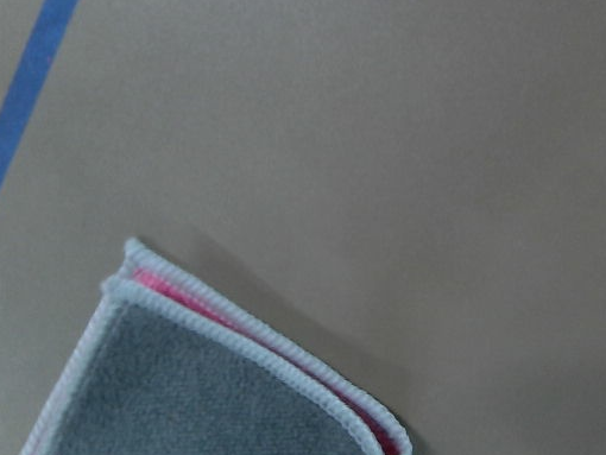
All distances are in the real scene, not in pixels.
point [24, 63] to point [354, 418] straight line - 151 mm
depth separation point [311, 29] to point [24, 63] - 23 mm
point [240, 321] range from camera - 170 mm
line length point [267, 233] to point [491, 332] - 72 mm
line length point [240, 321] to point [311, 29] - 89 mm
